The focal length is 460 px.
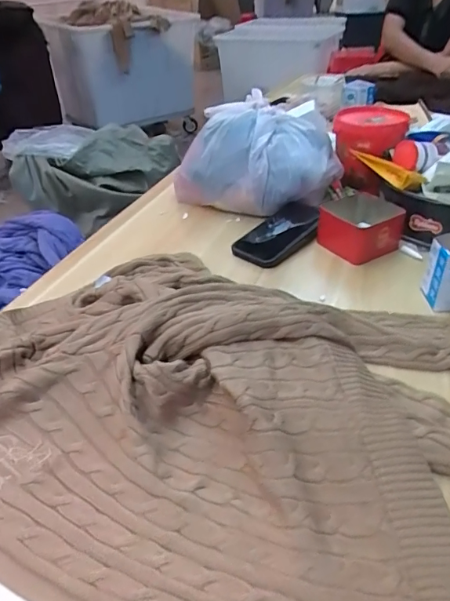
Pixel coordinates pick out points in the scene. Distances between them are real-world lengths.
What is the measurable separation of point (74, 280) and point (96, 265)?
1.87 inches

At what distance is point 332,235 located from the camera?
0.696 meters

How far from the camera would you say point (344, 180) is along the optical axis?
2.771 ft

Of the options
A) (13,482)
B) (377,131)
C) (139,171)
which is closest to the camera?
(13,482)

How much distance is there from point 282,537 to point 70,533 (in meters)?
0.163

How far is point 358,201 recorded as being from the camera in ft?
2.408

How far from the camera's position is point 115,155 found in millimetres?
1760

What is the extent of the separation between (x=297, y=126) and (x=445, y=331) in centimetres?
46.3

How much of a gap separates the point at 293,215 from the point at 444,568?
1.935 feet

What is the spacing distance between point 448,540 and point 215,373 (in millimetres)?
226

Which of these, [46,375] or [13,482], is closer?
[13,482]

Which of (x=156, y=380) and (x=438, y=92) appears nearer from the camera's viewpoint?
(x=156, y=380)

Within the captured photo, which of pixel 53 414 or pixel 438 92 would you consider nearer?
pixel 53 414

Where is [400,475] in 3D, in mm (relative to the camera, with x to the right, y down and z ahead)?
(143, 143, 375)

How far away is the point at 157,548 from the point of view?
1.121 ft

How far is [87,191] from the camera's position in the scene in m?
1.724

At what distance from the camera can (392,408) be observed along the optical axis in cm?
42.8

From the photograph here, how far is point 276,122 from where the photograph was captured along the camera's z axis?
801 mm

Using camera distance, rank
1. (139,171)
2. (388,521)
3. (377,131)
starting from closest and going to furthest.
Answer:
(388,521) < (377,131) < (139,171)

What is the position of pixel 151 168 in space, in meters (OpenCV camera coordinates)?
(-0.301, -0.542, 1.879)

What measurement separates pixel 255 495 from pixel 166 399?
4.61 inches

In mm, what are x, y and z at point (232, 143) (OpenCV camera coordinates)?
(13, -268, 780)

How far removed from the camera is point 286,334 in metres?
0.474
